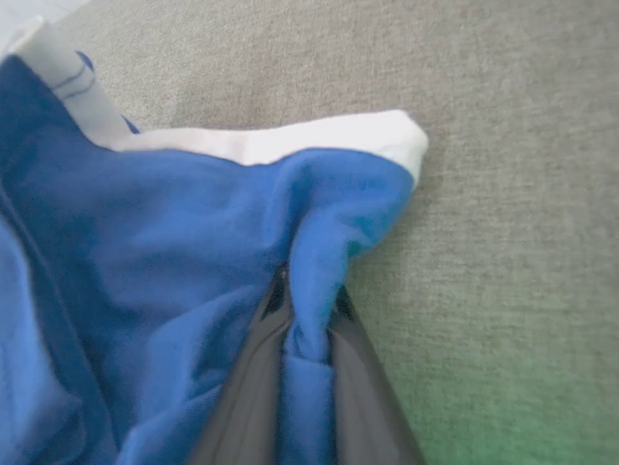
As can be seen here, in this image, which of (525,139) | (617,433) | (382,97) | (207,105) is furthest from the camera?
(207,105)

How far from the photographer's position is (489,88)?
101 millimetres

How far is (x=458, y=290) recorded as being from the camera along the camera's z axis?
9.1 centimetres

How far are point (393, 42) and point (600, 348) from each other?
116 millimetres

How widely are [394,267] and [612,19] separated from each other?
0.334ft

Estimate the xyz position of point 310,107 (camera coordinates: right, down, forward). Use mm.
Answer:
(0, -49, 124)

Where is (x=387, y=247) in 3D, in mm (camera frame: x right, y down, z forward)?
(24, 5, 100)

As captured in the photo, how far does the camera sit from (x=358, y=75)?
0.12 metres

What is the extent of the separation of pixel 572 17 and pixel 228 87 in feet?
0.43

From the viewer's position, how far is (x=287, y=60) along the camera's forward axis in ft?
0.45

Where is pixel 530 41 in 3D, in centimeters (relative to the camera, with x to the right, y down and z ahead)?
(7.1, -6.1, 10.0)

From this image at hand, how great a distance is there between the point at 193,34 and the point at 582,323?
0.21 m

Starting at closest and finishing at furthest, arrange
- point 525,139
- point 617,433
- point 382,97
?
point 617,433 < point 525,139 < point 382,97

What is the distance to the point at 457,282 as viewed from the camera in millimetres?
91

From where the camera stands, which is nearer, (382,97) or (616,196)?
(616,196)

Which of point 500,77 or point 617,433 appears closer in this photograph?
point 617,433

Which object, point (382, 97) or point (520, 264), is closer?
point (520, 264)

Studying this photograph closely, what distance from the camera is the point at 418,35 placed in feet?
0.38

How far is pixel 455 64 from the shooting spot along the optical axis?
10.7 centimetres

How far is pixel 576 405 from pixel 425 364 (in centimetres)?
3.6

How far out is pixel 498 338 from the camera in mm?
85

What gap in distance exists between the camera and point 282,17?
146 mm

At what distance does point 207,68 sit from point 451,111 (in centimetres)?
11.8
